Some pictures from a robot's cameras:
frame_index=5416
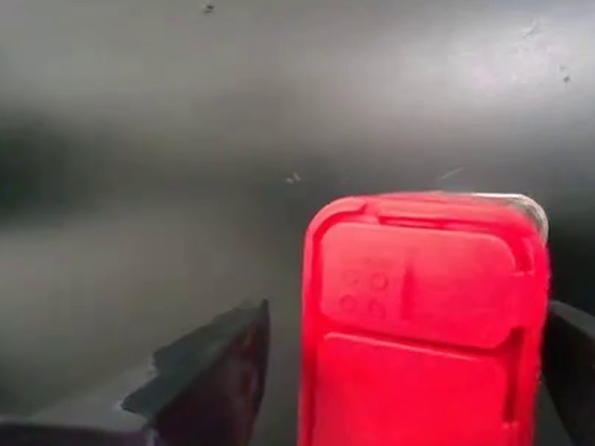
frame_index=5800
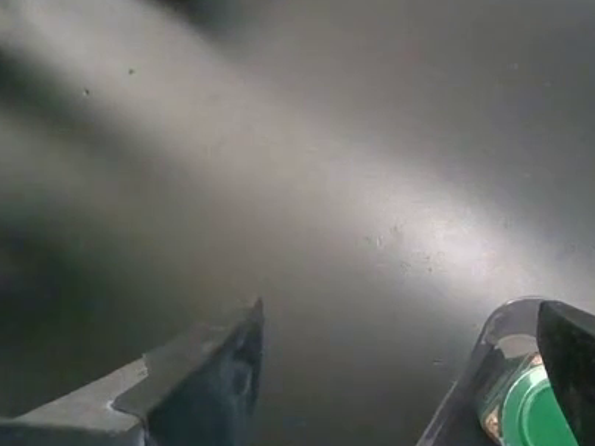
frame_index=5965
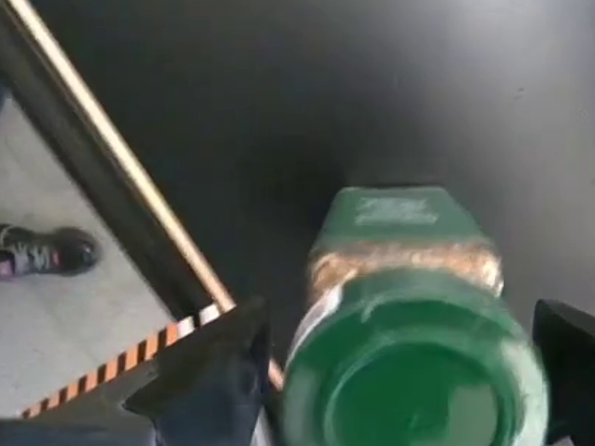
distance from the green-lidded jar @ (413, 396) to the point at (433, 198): 8.1 centimetres.
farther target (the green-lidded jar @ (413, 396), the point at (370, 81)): The point at (370, 81).
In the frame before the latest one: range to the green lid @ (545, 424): 15.5 centimetres.
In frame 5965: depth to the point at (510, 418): 7.5 centimetres.
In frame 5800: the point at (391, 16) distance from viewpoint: 36.0 centimetres.
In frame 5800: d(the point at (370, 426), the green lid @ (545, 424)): 14.3 centimetres.
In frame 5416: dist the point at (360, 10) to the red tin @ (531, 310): 13.0 centimetres.
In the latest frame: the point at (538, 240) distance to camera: 17.1 centimetres.
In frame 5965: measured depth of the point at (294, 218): 18.4 centimetres.
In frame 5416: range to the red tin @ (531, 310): 7.5 centimetres.
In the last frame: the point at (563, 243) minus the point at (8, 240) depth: -80.9 centimetres.
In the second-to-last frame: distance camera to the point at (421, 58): 34.1 centimetres.
